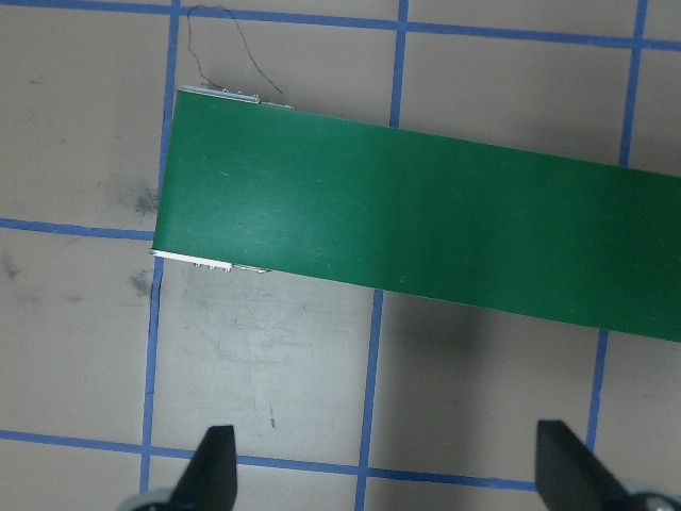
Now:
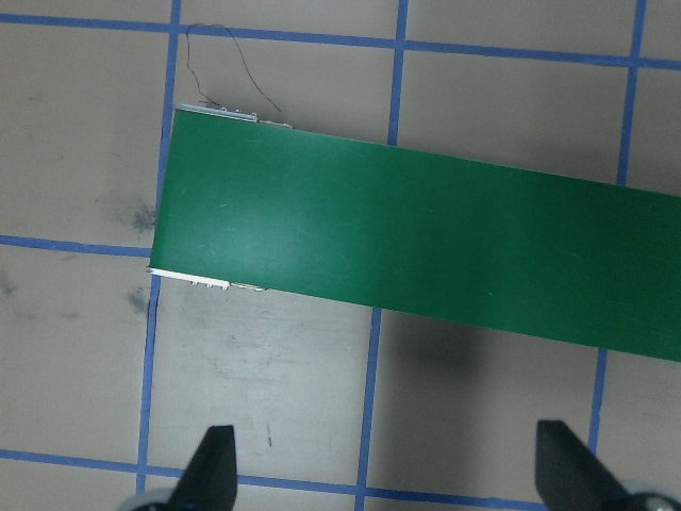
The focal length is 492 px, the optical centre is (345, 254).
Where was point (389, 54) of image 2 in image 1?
[391, 36]
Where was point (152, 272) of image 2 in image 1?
[155, 253]
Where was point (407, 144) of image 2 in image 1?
[409, 126]
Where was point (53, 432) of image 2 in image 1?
[58, 414]
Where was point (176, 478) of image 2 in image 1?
[180, 459]
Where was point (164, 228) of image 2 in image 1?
[166, 211]
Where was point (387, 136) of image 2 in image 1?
[389, 118]
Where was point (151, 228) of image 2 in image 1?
[154, 211]
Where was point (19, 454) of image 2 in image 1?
[25, 435]
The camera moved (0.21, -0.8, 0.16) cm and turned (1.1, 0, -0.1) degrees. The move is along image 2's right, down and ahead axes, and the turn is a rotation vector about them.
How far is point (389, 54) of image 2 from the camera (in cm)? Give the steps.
Match in image 1: (391, 36)
Lens distortion: small
Without the rotation = (391, 36) rotated by (-1.1, 0, 0.1) degrees = (391, 47)
Disparity in y = 47 − 54 = -7 px, too small to triangulate
Depth ≈ 52.2 cm
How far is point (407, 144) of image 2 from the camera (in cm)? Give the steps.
Match in image 1: (409, 126)
Lens distortion: small
Without the rotation = (409, 126) rotated by (-1.1, 0, 0.1) degrees = (409, 136)
Disparity in y = 136 − 144 = -8 px, too small to triangulate
Depth ≈ 52.3 cm
